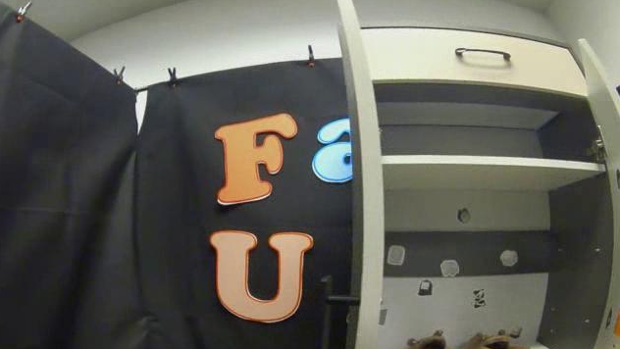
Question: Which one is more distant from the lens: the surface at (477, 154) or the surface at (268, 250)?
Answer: The surface at (268, 250).

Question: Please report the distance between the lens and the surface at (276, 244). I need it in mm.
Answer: 1007 mm.

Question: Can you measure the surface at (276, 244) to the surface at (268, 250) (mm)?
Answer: 37 mm.

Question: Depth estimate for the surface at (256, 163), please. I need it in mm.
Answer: 1136 mm.

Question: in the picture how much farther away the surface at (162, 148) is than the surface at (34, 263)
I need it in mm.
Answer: 626 mm.

